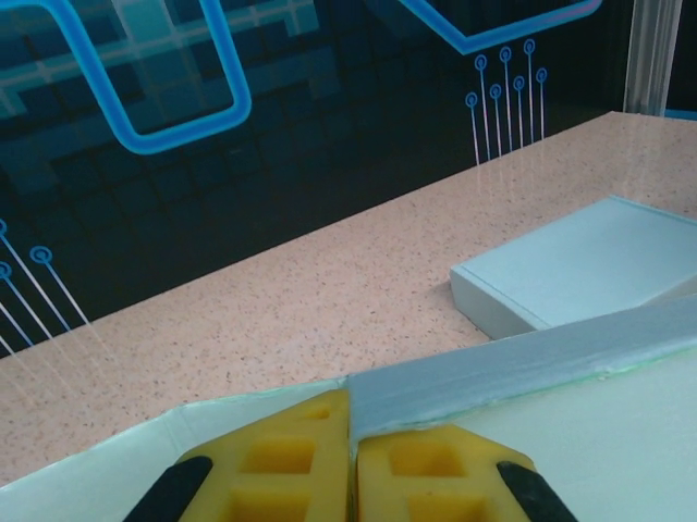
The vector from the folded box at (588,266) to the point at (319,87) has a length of 31.6 cm.
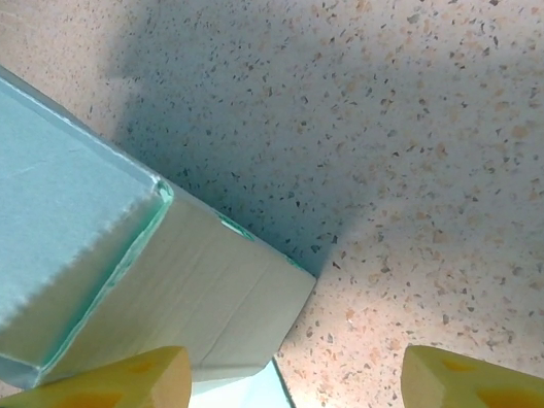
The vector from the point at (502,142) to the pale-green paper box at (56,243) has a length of 12.5 cm.
